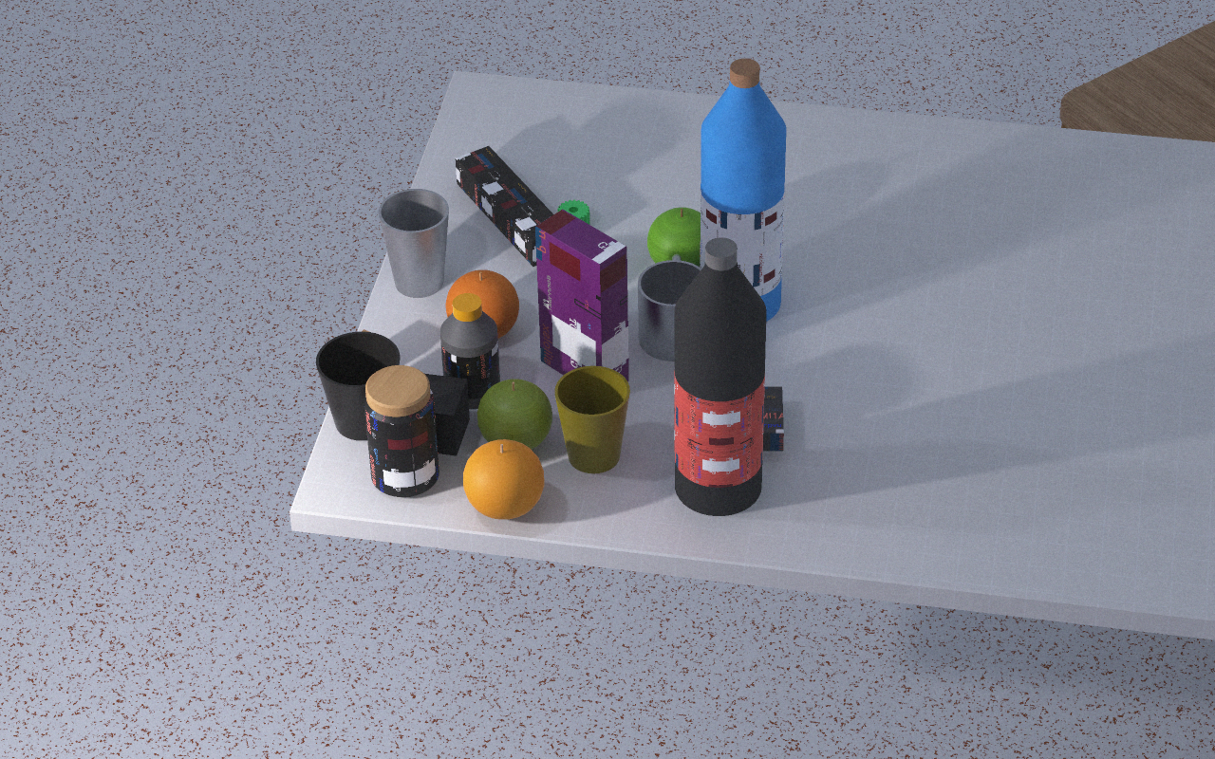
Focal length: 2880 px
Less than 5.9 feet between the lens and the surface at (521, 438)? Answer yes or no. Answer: no
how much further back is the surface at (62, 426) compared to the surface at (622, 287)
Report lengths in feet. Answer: 3.2
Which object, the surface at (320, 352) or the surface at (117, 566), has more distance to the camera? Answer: surface at (117, 566)
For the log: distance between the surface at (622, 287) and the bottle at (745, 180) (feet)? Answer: 0.6
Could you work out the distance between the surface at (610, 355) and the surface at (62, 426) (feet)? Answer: 3.9
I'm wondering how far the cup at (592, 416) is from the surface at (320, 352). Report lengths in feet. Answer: 1.0
